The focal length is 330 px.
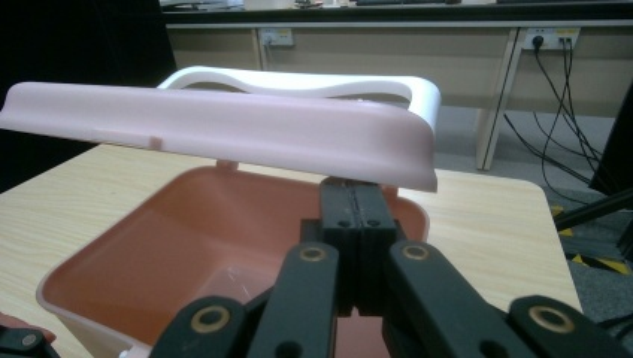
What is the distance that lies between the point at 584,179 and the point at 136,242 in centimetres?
178.6

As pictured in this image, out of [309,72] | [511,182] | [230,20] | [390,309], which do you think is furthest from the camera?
[309,72]

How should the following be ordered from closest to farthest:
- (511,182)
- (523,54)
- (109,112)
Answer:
1. (109,112)
2. (511,182)
3. (523,54)

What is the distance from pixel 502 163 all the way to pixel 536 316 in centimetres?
179.6

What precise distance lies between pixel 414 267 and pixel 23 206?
2.059 feet

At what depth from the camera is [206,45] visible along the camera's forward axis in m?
1.727

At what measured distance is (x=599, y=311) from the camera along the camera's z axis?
928mm

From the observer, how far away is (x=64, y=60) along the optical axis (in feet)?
3.922

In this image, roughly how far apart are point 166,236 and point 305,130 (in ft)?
0.769

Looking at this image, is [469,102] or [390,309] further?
[469,102]

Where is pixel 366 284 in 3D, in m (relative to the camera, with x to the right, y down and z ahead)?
(0.012, 0.025, 0.077)

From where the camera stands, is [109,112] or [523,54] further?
[523,54]

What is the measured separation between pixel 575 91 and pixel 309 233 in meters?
1.583

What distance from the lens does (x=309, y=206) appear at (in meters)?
0.288

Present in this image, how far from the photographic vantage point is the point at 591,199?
1324 millimetres

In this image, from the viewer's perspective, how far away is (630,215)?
1.231 meters

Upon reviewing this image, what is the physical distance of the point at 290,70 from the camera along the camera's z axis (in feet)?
5.486

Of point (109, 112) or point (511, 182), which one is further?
point (511, 182)

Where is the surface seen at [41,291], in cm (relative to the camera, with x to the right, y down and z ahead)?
(-15.9, 6.5, 18.6)

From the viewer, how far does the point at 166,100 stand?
0.122 meters

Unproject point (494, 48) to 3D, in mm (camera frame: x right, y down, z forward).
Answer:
(730, -535, 1315)

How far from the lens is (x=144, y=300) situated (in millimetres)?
262

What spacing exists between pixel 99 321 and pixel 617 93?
1.655 m
